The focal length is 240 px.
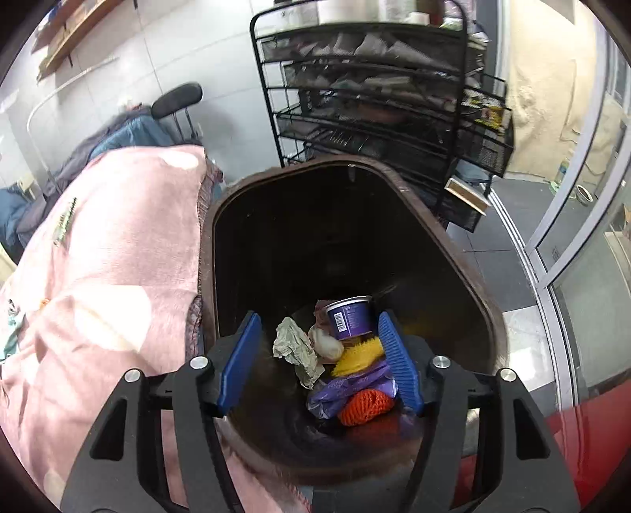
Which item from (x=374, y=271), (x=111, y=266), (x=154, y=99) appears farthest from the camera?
(x=154, y=99)

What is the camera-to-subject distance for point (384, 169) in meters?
0.247

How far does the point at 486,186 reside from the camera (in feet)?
1.507

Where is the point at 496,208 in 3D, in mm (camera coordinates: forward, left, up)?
(1020, -938, 249)

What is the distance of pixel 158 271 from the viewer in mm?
168

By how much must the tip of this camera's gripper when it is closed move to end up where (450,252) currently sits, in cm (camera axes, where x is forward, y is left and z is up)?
(4.6, -10.4, 3.9)

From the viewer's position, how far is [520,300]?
2.373 feet

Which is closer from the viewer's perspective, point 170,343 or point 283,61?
point 170,343

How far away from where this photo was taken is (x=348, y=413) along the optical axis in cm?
30.1

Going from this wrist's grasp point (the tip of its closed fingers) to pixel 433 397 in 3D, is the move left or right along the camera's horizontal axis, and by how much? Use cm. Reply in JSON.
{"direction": "right", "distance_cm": 3.5}

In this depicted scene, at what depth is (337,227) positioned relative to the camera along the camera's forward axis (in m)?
0.338

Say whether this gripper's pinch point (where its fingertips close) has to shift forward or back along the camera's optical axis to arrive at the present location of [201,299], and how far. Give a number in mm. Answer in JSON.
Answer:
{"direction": "forward", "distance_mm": 41}

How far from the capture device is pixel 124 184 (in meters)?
0.205

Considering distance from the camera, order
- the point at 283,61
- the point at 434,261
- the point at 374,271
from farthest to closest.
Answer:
1. the point at 283,61
2. the point at 374,271
3. the point at 434,261

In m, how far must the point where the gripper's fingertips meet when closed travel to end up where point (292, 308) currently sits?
0.345

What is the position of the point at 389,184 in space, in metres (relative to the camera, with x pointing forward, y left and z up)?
(0.240, -0.074, 0.074)

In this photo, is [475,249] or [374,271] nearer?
[374,271]

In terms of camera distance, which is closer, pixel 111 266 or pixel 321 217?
pixel 111 266

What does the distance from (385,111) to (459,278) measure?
399 millimetres

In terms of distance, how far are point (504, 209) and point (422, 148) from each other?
0.997 m

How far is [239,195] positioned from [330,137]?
37.1 centimetres

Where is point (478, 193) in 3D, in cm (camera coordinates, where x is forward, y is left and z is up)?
(36.3, -28.8, 11.2)

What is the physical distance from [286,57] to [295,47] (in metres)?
0.034

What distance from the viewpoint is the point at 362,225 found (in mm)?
324

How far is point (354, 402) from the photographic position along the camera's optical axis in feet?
1.011

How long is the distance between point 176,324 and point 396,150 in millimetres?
481

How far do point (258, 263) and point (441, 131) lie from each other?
1.294 ft
